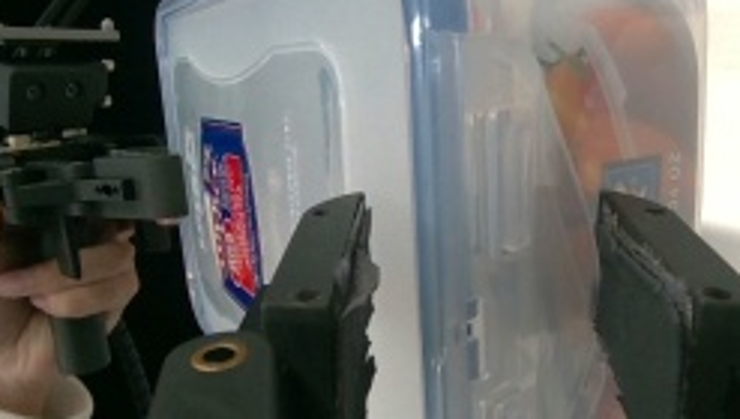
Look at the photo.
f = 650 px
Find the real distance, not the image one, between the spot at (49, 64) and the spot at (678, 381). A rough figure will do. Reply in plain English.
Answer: The actual distance between the spot at (49, 64) and the spot at (678, 381) is close to 12 inches.
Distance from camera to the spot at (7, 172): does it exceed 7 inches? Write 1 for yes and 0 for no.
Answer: 1
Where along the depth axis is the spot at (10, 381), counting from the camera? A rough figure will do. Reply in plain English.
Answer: By my estimate, the spot at (10, 381) is 14 inches from the camera.
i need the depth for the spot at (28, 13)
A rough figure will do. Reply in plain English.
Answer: The distance between the lens and the spot at (28, 13) is 40 inches.
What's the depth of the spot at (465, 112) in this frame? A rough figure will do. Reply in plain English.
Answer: The distance from the camera to the spot at (465, 112) is 3 inches.
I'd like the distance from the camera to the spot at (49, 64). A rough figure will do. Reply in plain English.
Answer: The spot at (49, 64) sits 12 inches from the camera.
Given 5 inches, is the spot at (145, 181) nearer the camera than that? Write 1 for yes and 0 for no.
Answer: 0
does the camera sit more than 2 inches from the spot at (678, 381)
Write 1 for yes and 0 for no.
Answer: 1
